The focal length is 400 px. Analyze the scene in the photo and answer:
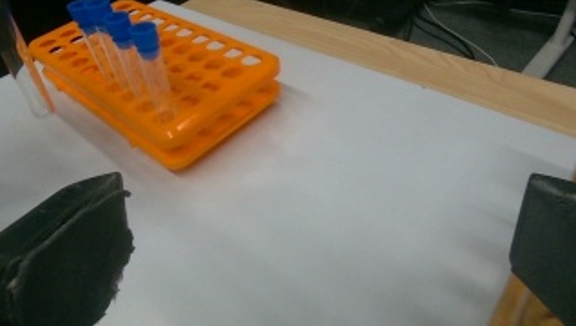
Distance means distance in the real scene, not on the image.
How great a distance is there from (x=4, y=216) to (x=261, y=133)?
20.7 cm

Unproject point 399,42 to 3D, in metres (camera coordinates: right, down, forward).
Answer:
(0.126, -0.137, 0.451)

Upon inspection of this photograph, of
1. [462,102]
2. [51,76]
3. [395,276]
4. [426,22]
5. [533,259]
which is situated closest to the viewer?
[533,259]

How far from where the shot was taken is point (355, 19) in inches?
59.97

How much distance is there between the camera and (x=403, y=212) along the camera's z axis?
0.864 ft

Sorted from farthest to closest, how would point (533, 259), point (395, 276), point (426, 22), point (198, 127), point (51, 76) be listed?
point (426, 22) > point (51, 76) > point (198, 127) > point (395, 276) > point (533, 259)

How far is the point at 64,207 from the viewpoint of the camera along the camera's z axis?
69 millimetres

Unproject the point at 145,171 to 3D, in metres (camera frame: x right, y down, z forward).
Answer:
(-0.114, 0.007, 0.312)

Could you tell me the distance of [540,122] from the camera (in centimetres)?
34.1

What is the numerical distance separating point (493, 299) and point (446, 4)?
1848 mm

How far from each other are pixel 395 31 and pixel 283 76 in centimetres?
140.4

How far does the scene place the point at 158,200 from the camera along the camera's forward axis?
0.949ft

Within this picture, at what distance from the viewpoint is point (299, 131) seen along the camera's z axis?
1.082ft

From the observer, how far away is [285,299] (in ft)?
0.74

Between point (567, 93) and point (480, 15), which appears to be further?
point (480, 15)

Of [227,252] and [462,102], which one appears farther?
[462,102]

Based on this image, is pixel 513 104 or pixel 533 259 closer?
pixel 533 259

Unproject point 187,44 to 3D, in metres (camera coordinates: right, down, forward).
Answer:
(-0.091, -0.107, 0.352)

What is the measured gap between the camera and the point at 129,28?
0.24m

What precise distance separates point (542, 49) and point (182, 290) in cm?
159.6

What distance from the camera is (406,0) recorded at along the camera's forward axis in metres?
1.62

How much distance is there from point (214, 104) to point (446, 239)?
18.2 cm

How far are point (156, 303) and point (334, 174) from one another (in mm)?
148
